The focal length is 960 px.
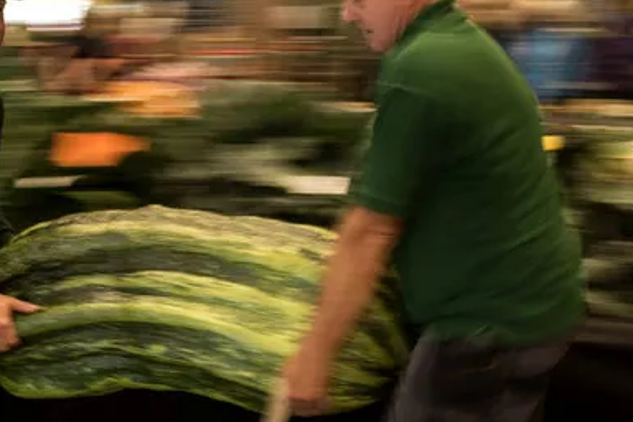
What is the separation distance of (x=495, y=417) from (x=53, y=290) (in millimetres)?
860

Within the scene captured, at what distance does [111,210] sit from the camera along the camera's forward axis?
6.99 feet

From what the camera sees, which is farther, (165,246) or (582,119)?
(582,119)

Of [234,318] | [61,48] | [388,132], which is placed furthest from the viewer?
[61,48]

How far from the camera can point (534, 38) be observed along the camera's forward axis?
11.3 feet

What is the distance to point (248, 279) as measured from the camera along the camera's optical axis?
180 cm

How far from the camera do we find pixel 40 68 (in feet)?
7.98

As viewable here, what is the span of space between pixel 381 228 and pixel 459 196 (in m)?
0.13

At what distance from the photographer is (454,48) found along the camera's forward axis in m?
1.47

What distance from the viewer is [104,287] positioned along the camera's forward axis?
183cm

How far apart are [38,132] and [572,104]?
1479mm

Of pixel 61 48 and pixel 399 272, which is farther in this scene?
pixel 61 48

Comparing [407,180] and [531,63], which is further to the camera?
[531,63]

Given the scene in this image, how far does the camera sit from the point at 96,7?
265cm

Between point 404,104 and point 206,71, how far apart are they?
1114 mm

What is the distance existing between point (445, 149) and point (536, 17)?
7.43 feet

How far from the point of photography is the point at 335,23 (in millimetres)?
2459

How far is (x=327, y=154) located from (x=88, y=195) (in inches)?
22.4

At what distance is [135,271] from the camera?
6.04 ft

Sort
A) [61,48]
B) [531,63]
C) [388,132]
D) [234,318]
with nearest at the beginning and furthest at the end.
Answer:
[388,132], [234,318], [61,48], [531,63]

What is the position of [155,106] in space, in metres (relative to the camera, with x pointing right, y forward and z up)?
(-0.39, 2.29, 0.25)

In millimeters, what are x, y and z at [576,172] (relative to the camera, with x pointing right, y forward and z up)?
(579, 2201, 87)

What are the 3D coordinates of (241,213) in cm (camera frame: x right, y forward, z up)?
(-17, 218, -1)
